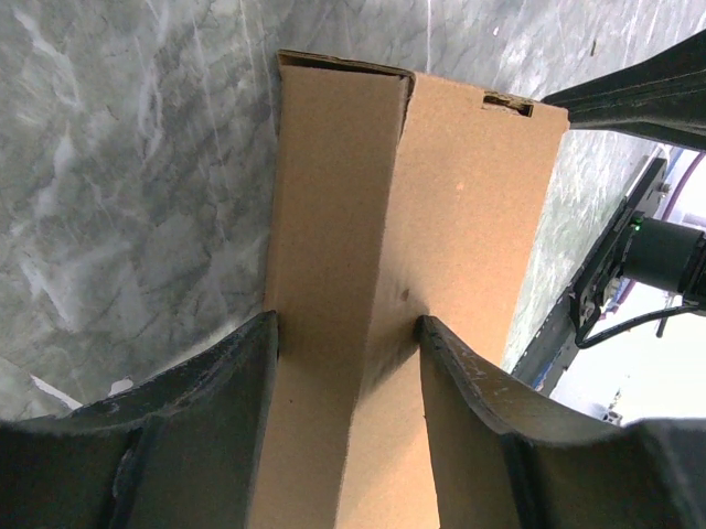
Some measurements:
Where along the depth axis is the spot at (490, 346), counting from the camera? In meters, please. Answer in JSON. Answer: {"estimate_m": 0.184}
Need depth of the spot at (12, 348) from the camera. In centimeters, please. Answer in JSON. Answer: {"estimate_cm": 11.1}
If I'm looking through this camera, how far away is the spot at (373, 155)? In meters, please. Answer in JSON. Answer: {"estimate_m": 0.112}
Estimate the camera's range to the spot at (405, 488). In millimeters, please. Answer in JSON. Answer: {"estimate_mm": 170}
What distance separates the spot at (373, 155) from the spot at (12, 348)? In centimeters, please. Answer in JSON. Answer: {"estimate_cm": 9.5}
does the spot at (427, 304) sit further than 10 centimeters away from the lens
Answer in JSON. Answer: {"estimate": true}
